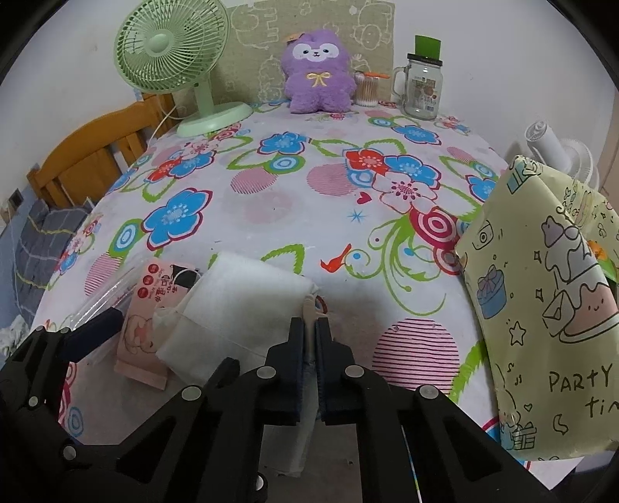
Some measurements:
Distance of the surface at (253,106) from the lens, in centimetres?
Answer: 45.9
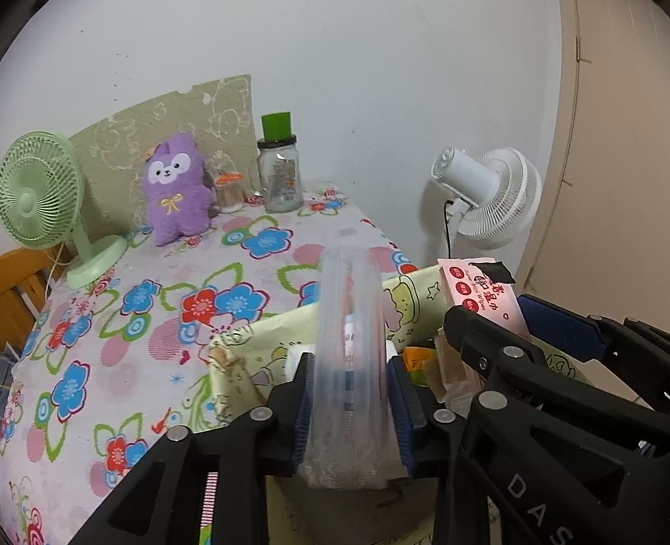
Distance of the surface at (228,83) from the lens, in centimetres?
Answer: 45.4
